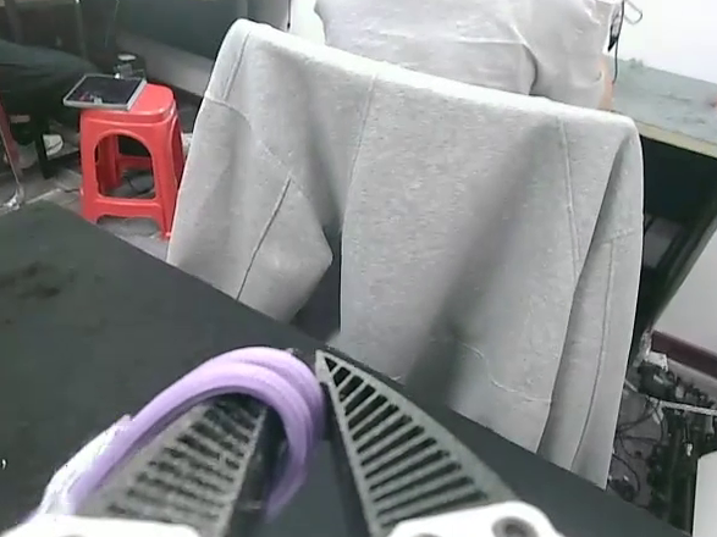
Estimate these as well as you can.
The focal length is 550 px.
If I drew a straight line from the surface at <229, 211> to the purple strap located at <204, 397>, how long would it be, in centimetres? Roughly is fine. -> 58 centimetres
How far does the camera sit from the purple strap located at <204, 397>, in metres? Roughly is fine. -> 0.11 metres
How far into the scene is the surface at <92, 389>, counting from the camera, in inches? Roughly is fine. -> 19 inches
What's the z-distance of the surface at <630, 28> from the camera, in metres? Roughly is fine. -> 1.66 metres
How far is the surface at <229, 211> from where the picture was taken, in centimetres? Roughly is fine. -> 67 centimetres
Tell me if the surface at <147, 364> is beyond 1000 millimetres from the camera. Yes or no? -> no
